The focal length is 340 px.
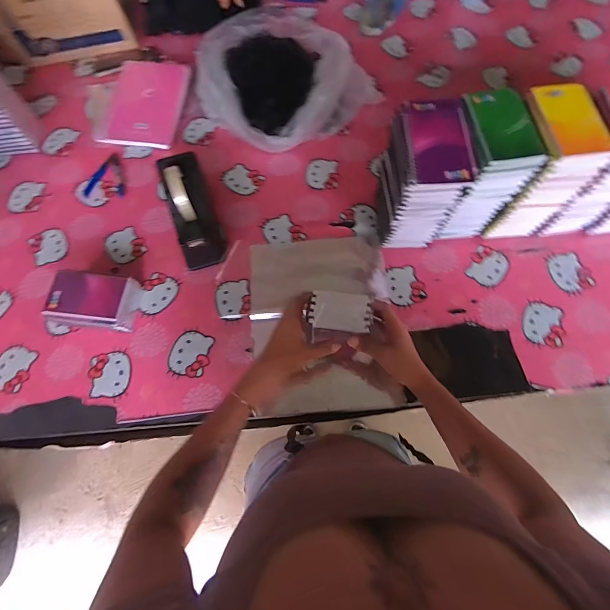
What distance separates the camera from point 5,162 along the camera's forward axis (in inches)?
30.07

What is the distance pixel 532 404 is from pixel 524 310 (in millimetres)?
1151

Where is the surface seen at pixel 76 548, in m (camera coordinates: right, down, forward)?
(-0.873, 0.931, 1.282)

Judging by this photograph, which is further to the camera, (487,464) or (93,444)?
(93,444)

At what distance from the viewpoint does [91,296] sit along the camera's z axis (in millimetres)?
587

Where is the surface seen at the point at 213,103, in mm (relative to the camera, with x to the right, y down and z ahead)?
(-200, -441, 736)

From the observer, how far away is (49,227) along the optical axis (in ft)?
2.305

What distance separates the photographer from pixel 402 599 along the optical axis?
202 millimetres

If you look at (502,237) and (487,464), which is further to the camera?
(502,237)

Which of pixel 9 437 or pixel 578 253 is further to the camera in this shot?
pixel 578 253

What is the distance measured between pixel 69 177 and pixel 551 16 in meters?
1.297

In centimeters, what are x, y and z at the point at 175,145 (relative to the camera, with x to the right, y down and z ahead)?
(-29.5, -36.4, 76.5)

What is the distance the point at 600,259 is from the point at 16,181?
48.47 inches

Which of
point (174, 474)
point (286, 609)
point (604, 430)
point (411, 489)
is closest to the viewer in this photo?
point (286, 609)

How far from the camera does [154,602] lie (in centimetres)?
22.6

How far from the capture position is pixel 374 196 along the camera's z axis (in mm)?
702

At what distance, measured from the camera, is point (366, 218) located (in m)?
0.690

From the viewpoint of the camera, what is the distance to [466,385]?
0.583 metres

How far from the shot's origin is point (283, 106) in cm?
71.5

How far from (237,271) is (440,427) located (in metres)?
0.435

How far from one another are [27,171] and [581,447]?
2167 millimetres

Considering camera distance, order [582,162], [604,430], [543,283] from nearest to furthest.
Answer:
[582,162] → [543,283] → [604,430]

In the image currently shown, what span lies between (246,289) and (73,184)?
1.535 feet
